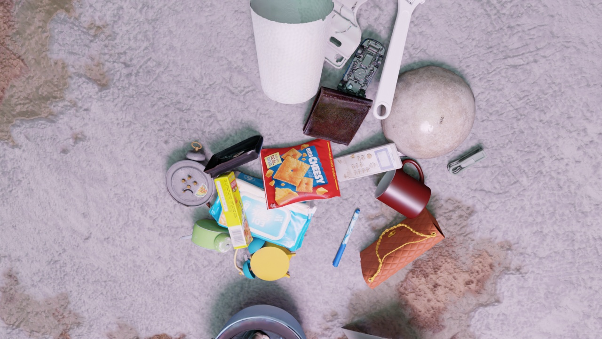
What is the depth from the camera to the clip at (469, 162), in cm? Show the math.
Edges: (448, 170), (485, 152)
True size across the line of sight ≈ 8.1 cm
Size in pixels = √((485 - 448)² + (170 - 152)²) = 41 px
Focal length ≈ 430 px
Distance = focal length × true size / size in pixels = 430 × 8.1 / 41 = 85.0 cm
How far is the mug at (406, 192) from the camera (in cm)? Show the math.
Edges: (416, 162), (389, 206)
True size across the line of sight ≈ 10.3 cm
Size in pixels = √((416 - 389)² + (206 - 162)²) = 52 px
Distance = focal length × true size / size in pixels = 430 × 10.3 / 52 = 85.2 cm
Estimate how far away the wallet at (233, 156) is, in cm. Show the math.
Edges: (203, 171), (262, 143)
True size across the line of sight ≈ 12.9 cm
Size in pixels = √((262 - 203)² + (171 - 143)²) = 65 px
Distance = focal length × true size / size in pixels = 430 × 12.9 / 65 = 85.3 cm
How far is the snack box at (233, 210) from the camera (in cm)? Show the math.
Edges: (223, 174), (243, 247)
True size across the line of sight ≈ 15.0 cm
Size in pixels = √((243 - 223)² + (247 - 174)²) = 76 px
Distance = focal length × true size / size in pixels = 430 × 15.0 / 76 = 84.9 cm
